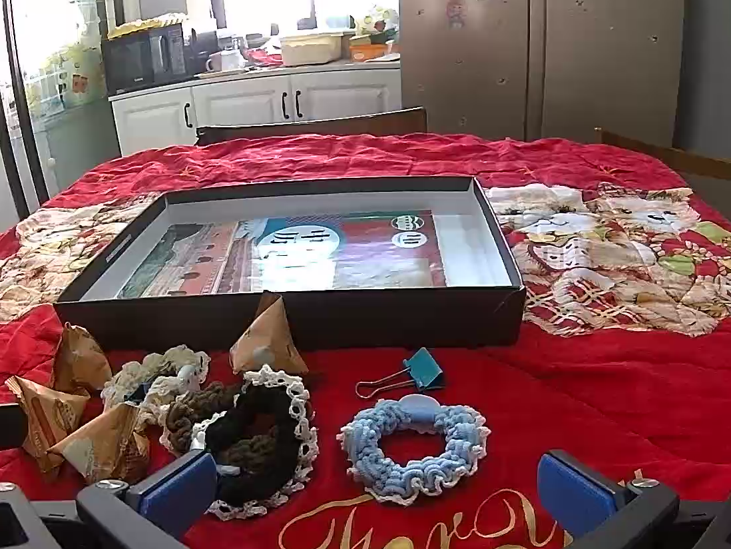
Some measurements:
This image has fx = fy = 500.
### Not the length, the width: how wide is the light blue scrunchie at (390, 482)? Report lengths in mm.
Something like 67 millimetres.

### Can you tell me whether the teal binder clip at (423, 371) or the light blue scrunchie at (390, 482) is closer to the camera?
The light blue scrunchie is closest.

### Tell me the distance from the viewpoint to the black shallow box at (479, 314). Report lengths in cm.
29 centimetres or so.

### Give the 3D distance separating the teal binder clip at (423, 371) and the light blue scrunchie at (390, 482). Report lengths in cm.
8 centimetres

